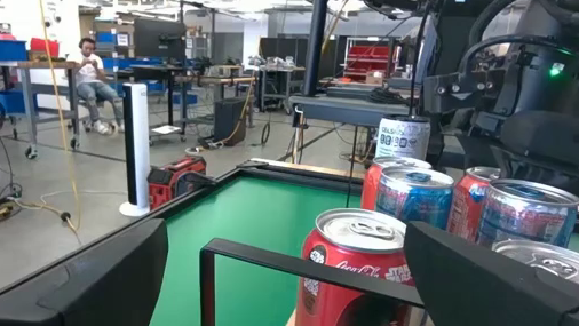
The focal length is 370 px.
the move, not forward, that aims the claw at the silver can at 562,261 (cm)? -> right by 14.2, down by 4.8
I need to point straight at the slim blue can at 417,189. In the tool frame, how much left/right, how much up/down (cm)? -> right by 10.0, down by 4.1
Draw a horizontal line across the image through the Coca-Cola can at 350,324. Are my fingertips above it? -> yes
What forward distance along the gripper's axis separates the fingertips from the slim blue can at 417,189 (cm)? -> 13.5
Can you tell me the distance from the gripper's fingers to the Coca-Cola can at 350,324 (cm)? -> 10.9
